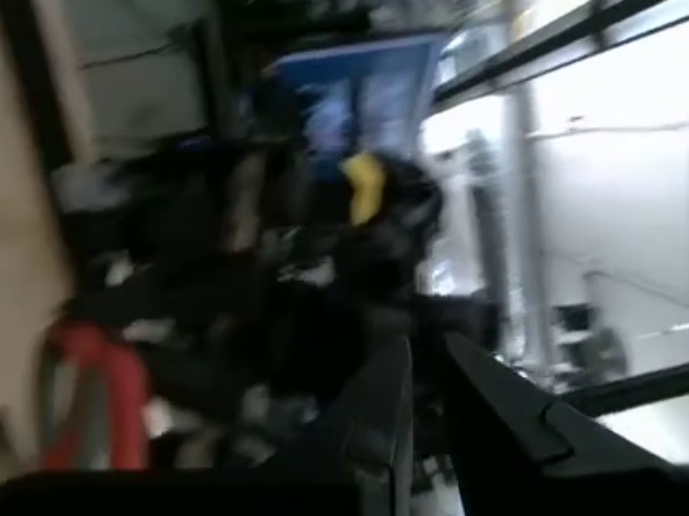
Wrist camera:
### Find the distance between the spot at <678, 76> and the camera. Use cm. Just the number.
260.2

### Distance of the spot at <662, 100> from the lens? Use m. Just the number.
2.730

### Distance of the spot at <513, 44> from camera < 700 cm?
yes

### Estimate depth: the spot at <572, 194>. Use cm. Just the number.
373.1

